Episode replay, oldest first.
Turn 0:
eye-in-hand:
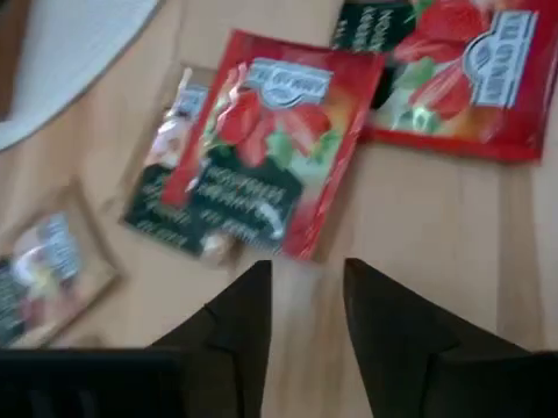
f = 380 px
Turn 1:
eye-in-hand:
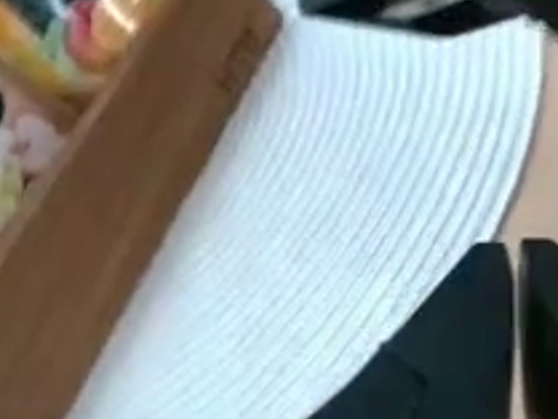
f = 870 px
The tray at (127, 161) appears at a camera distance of 0.321 metres.
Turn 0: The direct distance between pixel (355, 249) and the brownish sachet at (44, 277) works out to 0.142 metres.
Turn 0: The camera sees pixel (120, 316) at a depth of 0.170 metres.
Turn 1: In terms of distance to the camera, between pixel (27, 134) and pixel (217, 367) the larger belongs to pixel (27, 134).
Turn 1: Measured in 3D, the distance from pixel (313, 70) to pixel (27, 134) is 0.104 metres.
